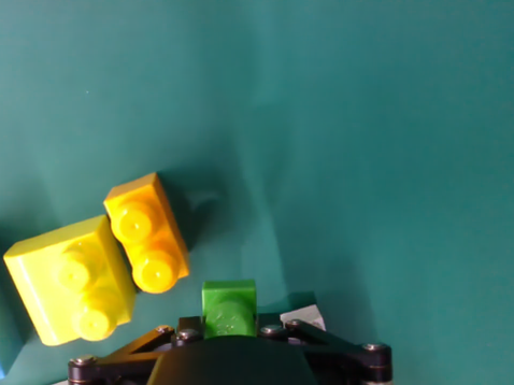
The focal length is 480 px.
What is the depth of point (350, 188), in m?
0.34
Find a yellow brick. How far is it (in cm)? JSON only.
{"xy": [65, 265], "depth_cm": 27.9}
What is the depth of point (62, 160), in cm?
31.9
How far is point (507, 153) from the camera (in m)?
0.35
